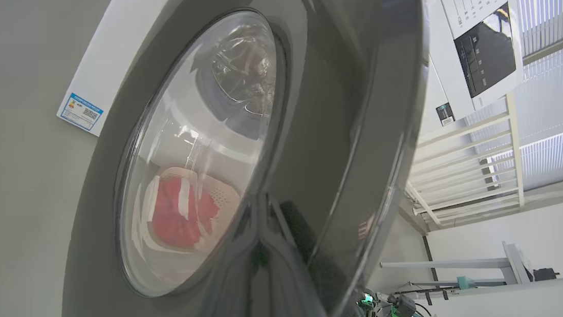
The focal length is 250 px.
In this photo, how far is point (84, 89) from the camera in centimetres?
47.0

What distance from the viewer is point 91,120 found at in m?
0.553

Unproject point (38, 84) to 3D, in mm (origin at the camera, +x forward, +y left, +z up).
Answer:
(504, 537, 165)

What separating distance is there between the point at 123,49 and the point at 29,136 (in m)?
0.308

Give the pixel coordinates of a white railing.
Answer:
(473, 146)

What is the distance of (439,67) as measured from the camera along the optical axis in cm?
44.4

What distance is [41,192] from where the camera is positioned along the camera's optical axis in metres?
0.463

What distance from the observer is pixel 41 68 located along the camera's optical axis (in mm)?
513

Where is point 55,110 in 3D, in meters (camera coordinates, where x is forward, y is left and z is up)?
(0.520, 0.510, 0.108)

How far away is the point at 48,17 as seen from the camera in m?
0.549

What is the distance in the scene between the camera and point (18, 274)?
1.325 ft

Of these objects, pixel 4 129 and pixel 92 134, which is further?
pixel 92 134

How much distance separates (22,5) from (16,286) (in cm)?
60.7

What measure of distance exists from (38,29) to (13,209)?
416 mm

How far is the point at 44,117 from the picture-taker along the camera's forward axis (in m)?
0.500

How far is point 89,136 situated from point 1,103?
0.169 metres
